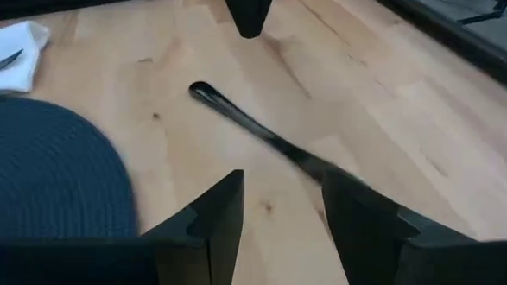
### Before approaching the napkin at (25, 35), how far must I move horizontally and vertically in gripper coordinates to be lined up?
left 27.0 centimetres and up 4.7 centimetres

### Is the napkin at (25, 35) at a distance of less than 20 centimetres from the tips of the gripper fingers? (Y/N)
N

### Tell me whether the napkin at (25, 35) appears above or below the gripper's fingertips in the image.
above

